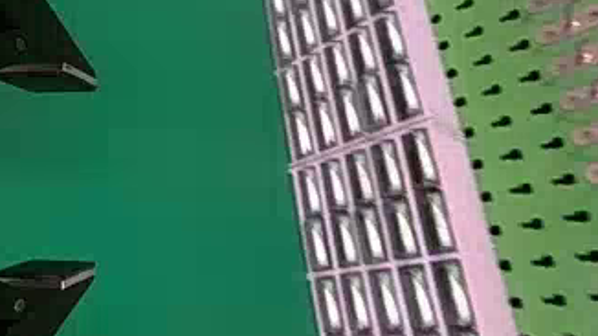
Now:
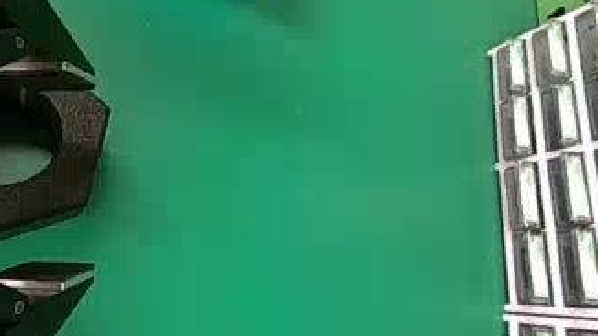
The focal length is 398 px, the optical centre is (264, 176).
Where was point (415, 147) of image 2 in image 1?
[210, 57]
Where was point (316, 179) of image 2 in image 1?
[134, 75]
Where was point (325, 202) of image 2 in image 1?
[144, 92]
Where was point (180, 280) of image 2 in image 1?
[41, 139]
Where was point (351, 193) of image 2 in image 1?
[163, 86]
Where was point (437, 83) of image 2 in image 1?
[222, 12]
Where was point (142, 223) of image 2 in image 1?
[3, 101]
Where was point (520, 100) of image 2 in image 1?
[282, 22]
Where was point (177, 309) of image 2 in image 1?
[42, 158]
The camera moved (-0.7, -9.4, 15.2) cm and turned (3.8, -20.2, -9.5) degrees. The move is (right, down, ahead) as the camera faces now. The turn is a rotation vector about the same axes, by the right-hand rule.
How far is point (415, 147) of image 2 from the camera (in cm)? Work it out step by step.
In image 1: (210, 57)
Lens distortion: small
Corrected for the turn = (210, 57) rotated by (-3.8, 20.2, 9.5) degrees = (370, 87)
Disparity in y = 87 - 147 = -60 px
Pixels from centre = 87 - 176 = -89 px
Depth = (focal length * move down - pixels from centre * move ahead) / disparity = (398 * (-9.4) - (-89) * 15.2) / (-60) = (-3741.2 - (-1352.8)) / (-60) = -2388.4 / (-60) = 39.8 cm
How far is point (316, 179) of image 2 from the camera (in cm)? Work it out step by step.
In image 1: (134, 75)
Lens distortion: small
Corrected for the turn = (134, 75) rotated by (-3.8, 20.2, 9.5) degrees = (294, 99)
Disparity in y = 99 - 179 = -80 px
Pixels from centre = 99 - 176 = -77 px
Depth = (focal length * move down - pixels from centre * move ahead) / disparity = (398 * (-9.4) - (-77) * 15.2) / (-80) = (-3741.2 - (-1170.4)) / (-80) = -2570.8 / (-80) = 32.1 cm
